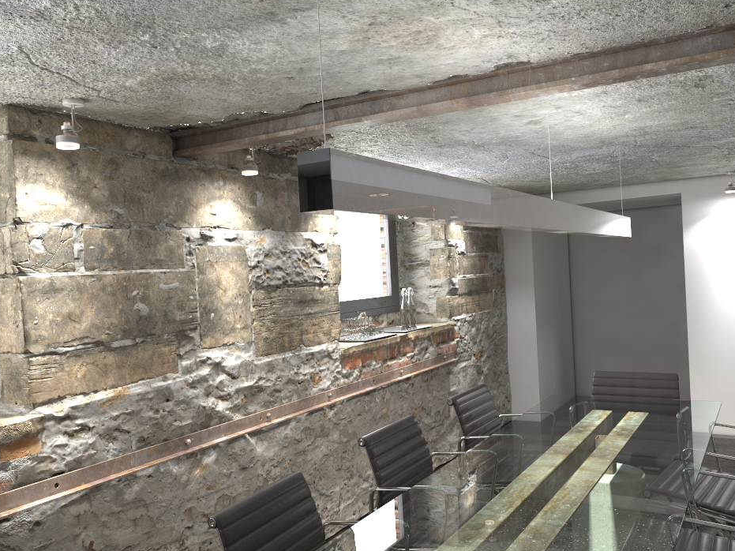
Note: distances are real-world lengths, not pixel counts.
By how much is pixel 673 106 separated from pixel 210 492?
2.64 m

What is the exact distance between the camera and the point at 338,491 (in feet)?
13.2

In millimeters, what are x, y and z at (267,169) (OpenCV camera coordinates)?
(-517, -547, 3600)

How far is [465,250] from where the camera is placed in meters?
5.87

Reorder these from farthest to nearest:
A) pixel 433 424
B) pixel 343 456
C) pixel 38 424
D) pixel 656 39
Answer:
1. pixel 433 424
2. pixel 343 456
3. pixel 38 424
4. pixel 656 39

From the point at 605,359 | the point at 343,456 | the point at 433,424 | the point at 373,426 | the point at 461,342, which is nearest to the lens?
the point at 343,456

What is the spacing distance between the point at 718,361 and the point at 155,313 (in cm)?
485

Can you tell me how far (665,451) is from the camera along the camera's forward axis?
2884 millimetres

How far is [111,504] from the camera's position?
2660mm

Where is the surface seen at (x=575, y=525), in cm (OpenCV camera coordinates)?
(63, 76, 213)

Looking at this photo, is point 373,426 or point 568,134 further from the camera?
point 373,426

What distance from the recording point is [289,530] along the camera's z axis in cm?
222

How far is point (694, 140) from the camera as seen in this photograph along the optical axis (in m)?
3.96

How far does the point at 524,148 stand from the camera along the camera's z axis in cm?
391

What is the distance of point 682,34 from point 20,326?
2303 millimetres

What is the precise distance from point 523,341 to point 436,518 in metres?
4.62

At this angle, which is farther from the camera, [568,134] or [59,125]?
[568,134]

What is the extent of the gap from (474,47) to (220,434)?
2.02m

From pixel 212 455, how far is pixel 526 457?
4.55 ft

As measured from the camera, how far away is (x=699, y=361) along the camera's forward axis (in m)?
5.94

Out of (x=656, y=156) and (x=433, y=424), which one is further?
(x=433, y=424)

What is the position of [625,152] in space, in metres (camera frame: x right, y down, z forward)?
(1.57, -0.75, 4.29)

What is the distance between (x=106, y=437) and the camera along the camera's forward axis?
2654mm
